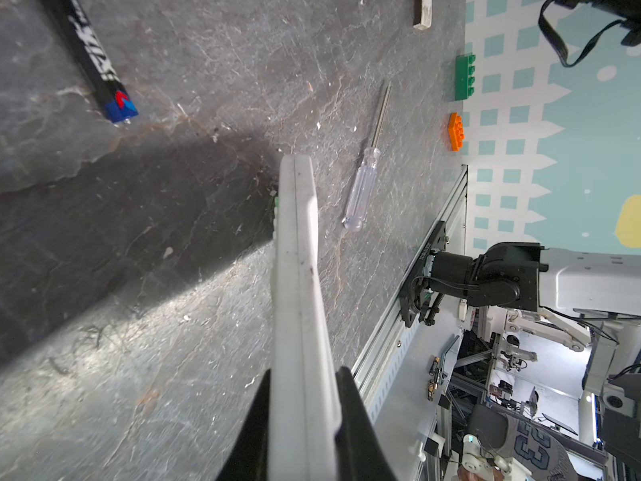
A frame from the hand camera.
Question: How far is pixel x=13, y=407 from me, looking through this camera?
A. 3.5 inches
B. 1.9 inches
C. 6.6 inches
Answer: A.

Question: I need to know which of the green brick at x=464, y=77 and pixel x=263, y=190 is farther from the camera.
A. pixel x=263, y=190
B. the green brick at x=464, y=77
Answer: B.

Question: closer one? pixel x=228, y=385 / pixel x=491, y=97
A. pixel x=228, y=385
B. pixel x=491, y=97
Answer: A.

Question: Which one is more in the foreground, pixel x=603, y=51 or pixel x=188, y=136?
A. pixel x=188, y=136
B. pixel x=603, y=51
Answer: A.

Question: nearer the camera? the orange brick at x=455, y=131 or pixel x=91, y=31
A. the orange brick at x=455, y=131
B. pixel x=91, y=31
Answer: B.

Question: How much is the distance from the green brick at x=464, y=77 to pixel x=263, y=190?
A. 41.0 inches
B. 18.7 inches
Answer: B.

